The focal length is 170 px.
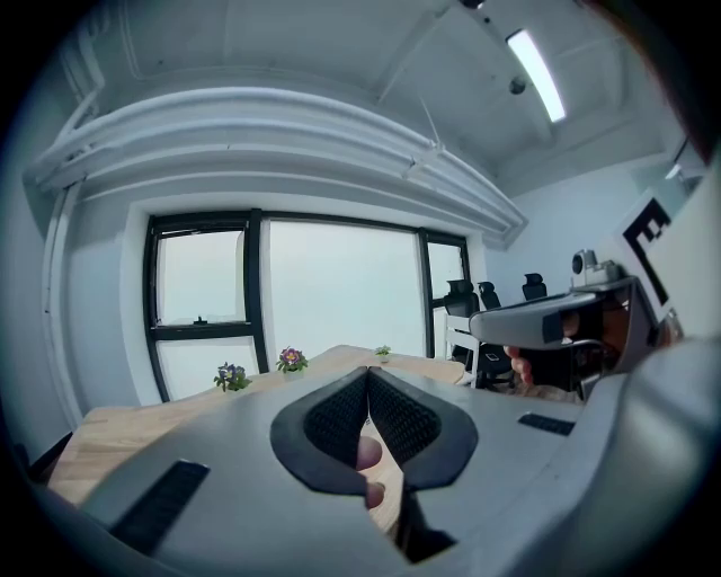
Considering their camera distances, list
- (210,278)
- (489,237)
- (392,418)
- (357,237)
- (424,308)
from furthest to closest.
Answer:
(489,237)
(424,308)
(357,237)
(210,278)
(392,418)

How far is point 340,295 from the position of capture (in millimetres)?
1521

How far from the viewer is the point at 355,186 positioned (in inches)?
48.99

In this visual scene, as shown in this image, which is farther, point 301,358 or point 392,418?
point 301,358

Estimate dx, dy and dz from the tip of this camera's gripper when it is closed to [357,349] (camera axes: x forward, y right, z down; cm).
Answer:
(94.6, -4.8, 36.0)

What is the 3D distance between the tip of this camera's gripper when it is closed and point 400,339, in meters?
1.792

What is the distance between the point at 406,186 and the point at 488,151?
7.283 feet

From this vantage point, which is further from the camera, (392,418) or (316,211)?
(316,211)

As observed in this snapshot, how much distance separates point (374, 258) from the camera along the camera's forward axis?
1684 millimetres

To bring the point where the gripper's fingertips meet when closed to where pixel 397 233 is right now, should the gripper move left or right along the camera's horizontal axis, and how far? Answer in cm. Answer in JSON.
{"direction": "right", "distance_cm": 36.1}

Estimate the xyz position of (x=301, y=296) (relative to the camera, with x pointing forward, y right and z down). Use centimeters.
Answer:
(137.6, -52.5, 9.2)

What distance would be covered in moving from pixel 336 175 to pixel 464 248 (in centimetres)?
202.6

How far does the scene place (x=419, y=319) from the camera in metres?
1.904

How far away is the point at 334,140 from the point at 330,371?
1.292m

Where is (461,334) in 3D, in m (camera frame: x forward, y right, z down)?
(1.210, 0.770, 0.381)

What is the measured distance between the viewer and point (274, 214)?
1237 millimetres

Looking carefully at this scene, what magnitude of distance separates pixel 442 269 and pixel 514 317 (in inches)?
86.30

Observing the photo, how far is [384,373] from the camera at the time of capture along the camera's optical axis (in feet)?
0.311

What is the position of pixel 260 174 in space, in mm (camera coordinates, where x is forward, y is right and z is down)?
(932, -704, -766)

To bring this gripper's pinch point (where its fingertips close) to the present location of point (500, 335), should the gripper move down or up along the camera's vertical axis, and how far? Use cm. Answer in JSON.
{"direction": "up", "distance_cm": 1.9}

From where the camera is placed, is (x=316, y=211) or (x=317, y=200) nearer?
(x=317, y=200)

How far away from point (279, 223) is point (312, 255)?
39.3 cm

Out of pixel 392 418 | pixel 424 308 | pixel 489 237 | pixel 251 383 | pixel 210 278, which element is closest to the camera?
pixel 392 418

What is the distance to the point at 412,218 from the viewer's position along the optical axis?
159.9cm

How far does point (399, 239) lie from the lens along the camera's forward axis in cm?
183.1

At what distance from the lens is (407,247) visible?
73.71 inches

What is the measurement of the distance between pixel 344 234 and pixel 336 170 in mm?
574
